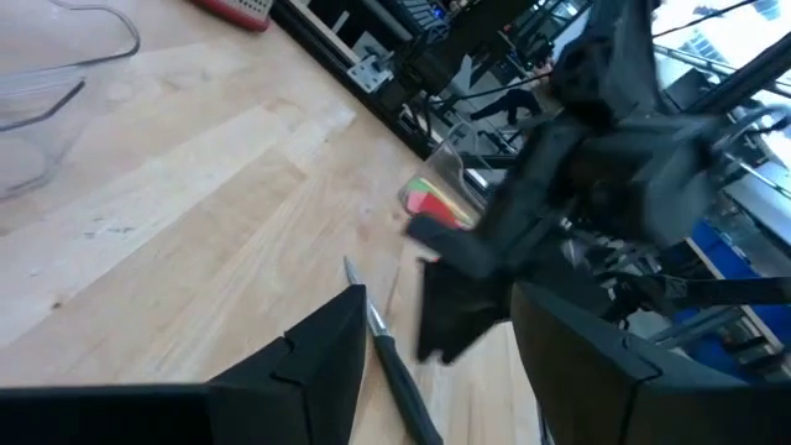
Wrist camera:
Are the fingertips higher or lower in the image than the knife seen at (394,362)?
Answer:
Higher.
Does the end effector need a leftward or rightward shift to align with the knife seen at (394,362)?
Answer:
Left.
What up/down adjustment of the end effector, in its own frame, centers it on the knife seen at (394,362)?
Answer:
Down 16.9 cm.
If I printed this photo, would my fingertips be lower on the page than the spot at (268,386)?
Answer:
No.
